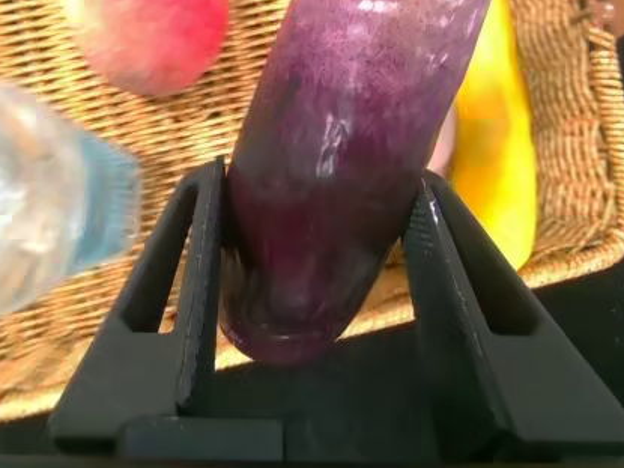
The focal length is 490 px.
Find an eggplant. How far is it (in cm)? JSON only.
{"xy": [369, 60], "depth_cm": 8.8}
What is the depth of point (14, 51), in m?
0.241
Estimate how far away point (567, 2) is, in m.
0.209
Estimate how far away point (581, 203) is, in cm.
22.0
